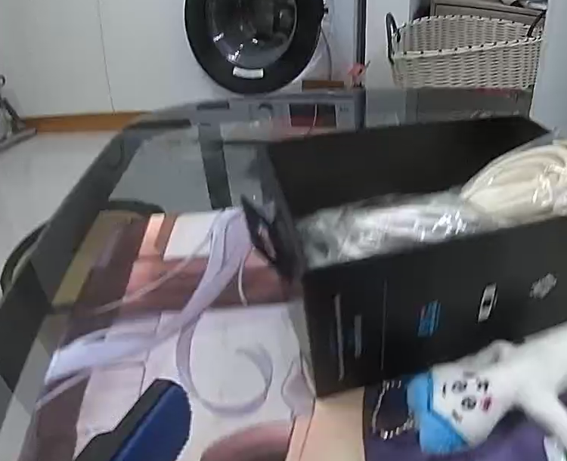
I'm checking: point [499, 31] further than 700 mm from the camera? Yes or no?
yes
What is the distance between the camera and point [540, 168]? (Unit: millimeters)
I'd estimate 195 mm.
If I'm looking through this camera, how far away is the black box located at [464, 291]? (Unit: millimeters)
Looks like 179 mm.
